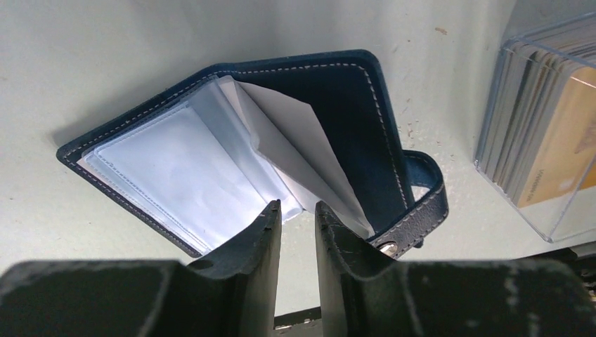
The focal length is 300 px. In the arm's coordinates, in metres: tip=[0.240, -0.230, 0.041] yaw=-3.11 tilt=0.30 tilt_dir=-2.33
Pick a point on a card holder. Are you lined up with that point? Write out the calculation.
Card holder: at (332, 80)
Where the gripper would land: (290, 184)
Offset right in the picture ≈ 0.008 m
Offset up in the picture ≈ 0.071 m
Picture right, in the arm's axes = (cos(yaw), sin(yaw)) = (cos(-3.11), sin(-3.11)) = (-1.000, -0.032)
Picture up, in the arm's axes = (-sin(yaw), cos(yaw)) = (0.032, -1.000)
Move = offset right * picture right + offset up * picture up = 0.008 * (-1.000, -0.032) + 0.071 * (0.032, -1.000) = (-0.006, -0.071) m
Goal = tip + move = (0.240, -0.230) + (-0.006, -0.071) = (0.234, -0.301) m
Length of the move = sqrt((-0.006)^2 + (-0.071)^2) = 0.071 m
Lined up (within 0.02 m)? 0.071 >= 0.02, so no
